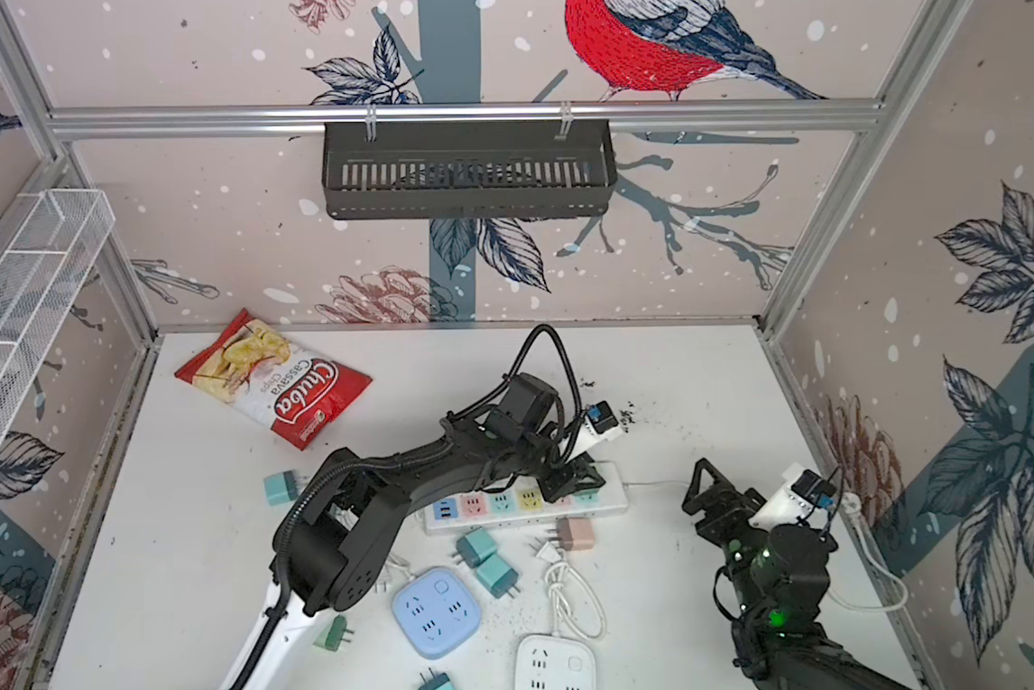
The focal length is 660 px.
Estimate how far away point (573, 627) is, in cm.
86.5
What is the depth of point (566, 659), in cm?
81.8
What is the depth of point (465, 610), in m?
0.860
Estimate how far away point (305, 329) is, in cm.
125.9
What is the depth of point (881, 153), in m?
0.969
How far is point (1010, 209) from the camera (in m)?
0.730
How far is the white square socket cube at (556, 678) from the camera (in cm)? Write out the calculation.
Opposite edges: (513, 678), (598, 678)
True size ≈ 10.4 cm
Size in pixels = 598 − 513 = 85 px
Distance = focal length × true size ÷ size in pixels = 660 × 10.4 ÷ 85 = 80.8 cm
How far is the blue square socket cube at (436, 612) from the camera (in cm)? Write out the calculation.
Opposite edges: (410, 578), (463, 646)
True size ≈ 11.0 cm
Size in pixels = √((463 − 410)² + (646 − 578)²) = 86 px
Distance = focal length × true size ÷ size in pixels = 660 × 11.0 ÷ 86 = 84.4 cm
